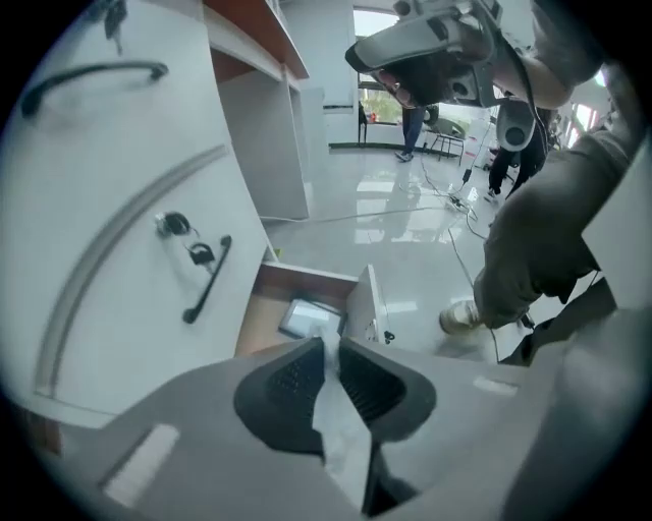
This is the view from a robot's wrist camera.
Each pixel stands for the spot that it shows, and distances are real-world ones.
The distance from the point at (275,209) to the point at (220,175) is 668 mm.
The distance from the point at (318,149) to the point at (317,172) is 215 mm.
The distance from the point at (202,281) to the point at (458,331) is 625 mm.
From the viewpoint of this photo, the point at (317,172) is 1327 mm away.
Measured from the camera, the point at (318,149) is 1199 mm away.
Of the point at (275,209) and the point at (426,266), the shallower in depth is the point at (426,266).
